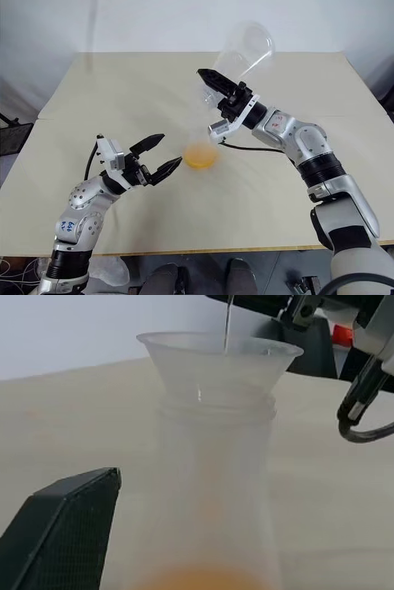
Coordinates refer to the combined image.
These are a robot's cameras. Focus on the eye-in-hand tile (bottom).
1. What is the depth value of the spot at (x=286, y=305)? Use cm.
20 cm.
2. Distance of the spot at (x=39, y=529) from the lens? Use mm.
69 mm.
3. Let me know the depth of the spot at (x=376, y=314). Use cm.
17 cm.
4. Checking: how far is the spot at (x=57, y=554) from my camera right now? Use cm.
7 cm.
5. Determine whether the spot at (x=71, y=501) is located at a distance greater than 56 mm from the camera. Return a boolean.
True
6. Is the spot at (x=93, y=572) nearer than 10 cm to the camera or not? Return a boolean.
True
